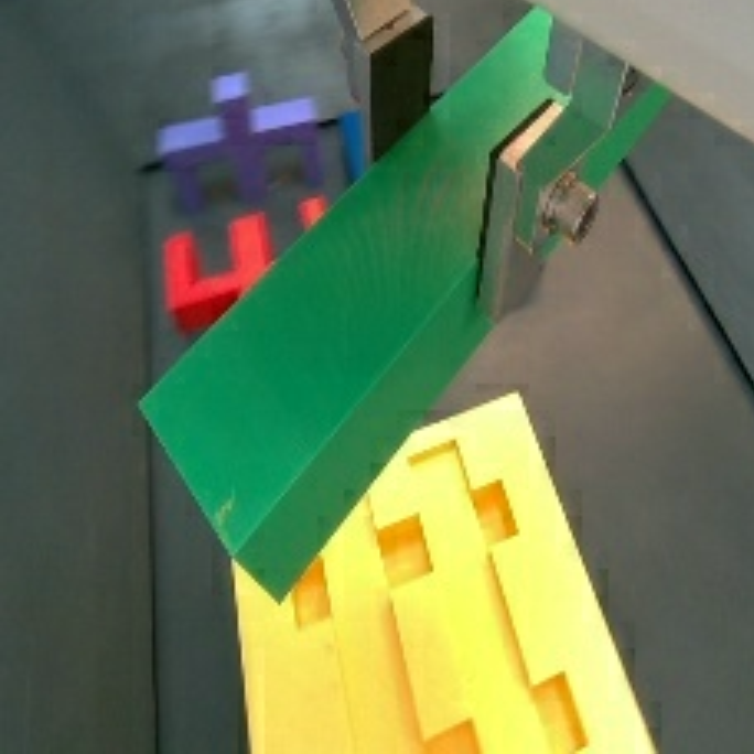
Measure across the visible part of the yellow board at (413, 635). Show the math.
True size ≈ 22.7 cm
Opposite edges: (247, 699), (584, 571)
Size in pixels = √((584 − 247)² + (699 − 571)²) = 360 px
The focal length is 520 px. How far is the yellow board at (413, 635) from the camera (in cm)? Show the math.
Distance = focal length × true size ÷ size in pixels = 520 × 22.7 ÷ 360 = 32.8 cm
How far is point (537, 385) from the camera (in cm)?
48.0
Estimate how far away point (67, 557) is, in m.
0.352
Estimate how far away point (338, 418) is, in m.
0.111
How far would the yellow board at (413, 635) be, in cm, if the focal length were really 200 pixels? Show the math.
Distance = focal length × true size ÷ size in pixels = 200 × 22.7 ÷ 360 = 12.6 cm
